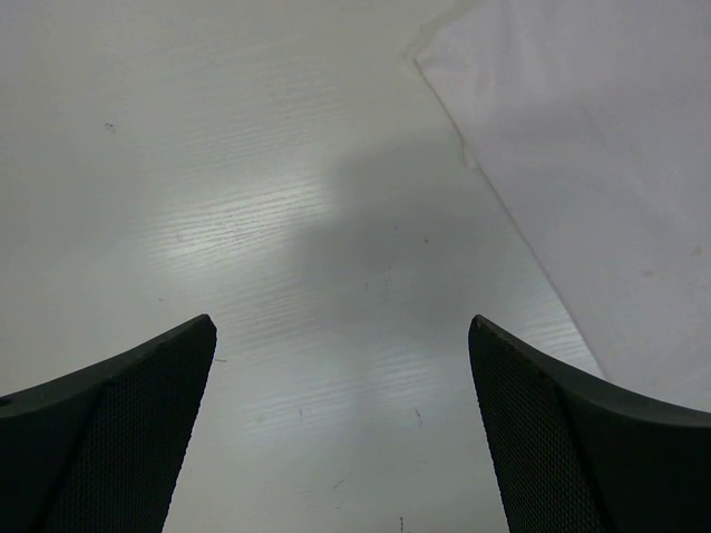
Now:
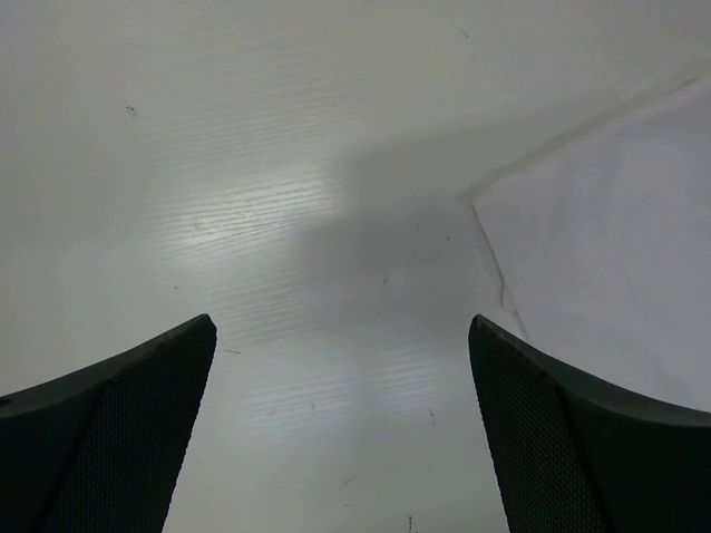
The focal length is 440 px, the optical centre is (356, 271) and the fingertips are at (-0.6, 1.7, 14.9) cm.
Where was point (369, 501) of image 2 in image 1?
[361, 503]
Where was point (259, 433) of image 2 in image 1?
[249, 439]
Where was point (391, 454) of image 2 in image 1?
[381, 456]
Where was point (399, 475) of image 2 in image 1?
[390, 477]
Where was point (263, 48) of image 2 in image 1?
[239, 62]
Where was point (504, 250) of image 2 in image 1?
[490, 248]
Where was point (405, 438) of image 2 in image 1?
[394, 440]
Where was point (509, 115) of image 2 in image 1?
[485, 114]
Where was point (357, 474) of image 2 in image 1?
[348, 477]
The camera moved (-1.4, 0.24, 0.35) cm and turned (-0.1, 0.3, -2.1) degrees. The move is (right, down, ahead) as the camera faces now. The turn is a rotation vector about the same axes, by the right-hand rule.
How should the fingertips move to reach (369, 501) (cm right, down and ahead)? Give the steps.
Match in image 1: (361, 503)
Lens distortion: small
Corrected for the turn = (361, 503) rotated by (0.1, -0.3, 2.1) degrees = (350, 502)
Disparity in x = 350 - 369 = -19 px
Pixels from centre = 350 - 356 = -6 px
Depth = (focal length * move right - pixels from centre * move ahead) / disparity = (440 * (-1.4) - (-6) * 0.35) / (-19) = (-616 - (-2.1)) / (-19) = -613.9 / (-19) = 32.3 cm
Right of the camera = (x - centre x) * depth / focal length = (369 - 356) * 32.3 / 440 = 1.0 cm
Down from the camera = (y - centre y) * depth / focal length = (501 - 271) * 32.3 / 440 = 16.9 cm
From the fingertips = (right, down, depth) - fingertips = (1.0, 16.9, 32.3) - (-0.6, 1.7, 14.9) = (1.6, 15.2, 17.4) cm
If I closed now, would that point be between the fingertips? no
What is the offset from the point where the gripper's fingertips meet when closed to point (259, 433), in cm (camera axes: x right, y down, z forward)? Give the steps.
Match in image 1: (249, 439)
Lens distortion: small
Corrected for the turn = (249, 439) rotated by (0.1, -0.3, 2.1) degrees = (241, 434)
Disparity in x = 241 - 259 = -18 px
Pixels from centre = 241 - 356 = -115 px
Depth = (focal length * move right - pixels from centre * move ahead) / disparity = (440 * (-1.4) - (-115) * 0.35) / (-18) = (-616 - (-40.25)) / (-18) = -575.75 / (-18) = 32.0 cm
Right of the camera = (x - centre x) * depth / focal length = (259 - 356) * 32.0 / 440 = -7.1 cm
Down from the camera = (y - centre y) * depth / focal length = (433 - 271) * 32.0 / 440 = 11.8 cm
From the fingertips = (right, down, depth) - fingertips = (-7.1, 11.8, 32.0) - (-0.6, 1.7, 14.9) = (-6.5, 10.1, 17.1) cm
If I closed now, would that point be between the fingertips? no
